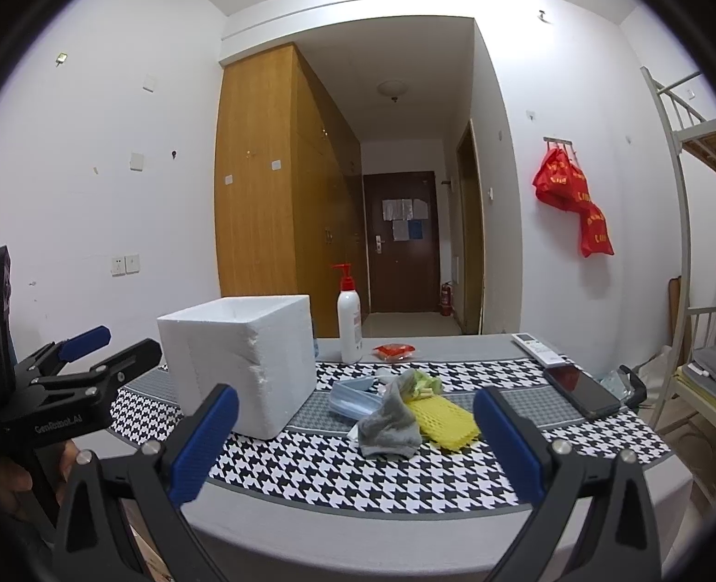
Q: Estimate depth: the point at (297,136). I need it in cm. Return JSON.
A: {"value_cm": 163.8}
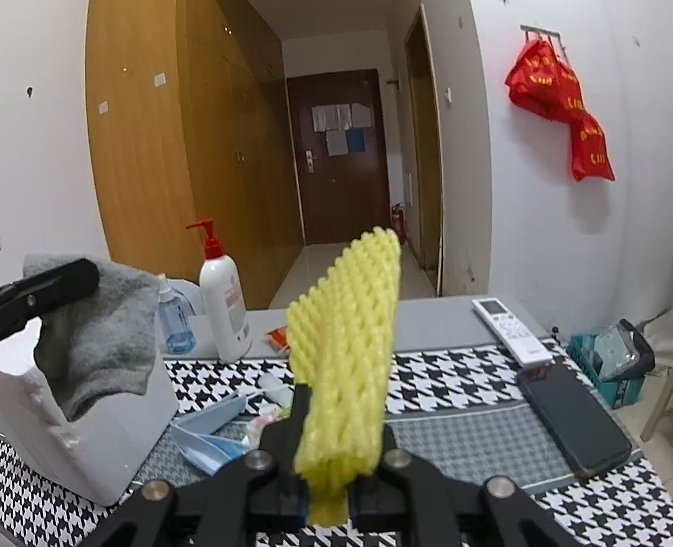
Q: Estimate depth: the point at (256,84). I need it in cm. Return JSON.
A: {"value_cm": 240.0}
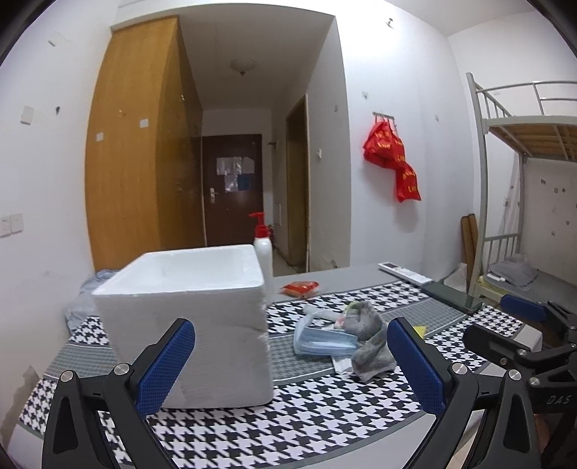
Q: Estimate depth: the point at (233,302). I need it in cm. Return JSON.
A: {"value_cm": 19.0}
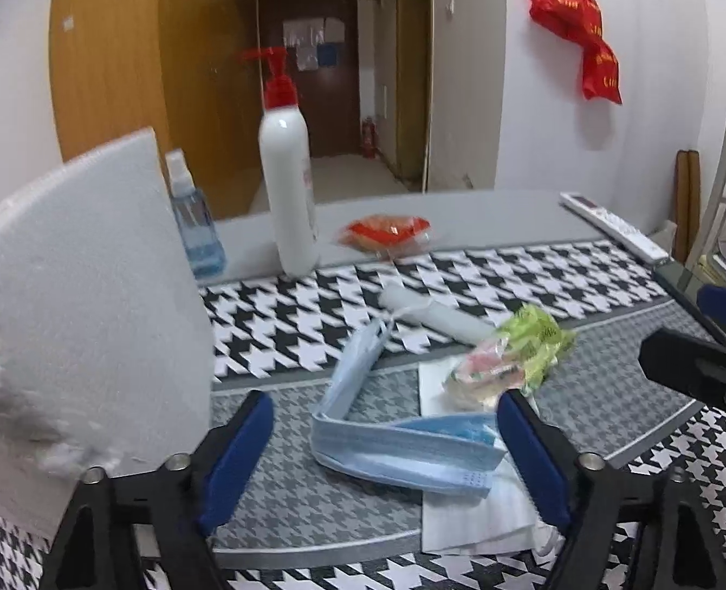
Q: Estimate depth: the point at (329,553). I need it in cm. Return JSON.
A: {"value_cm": 12.2}
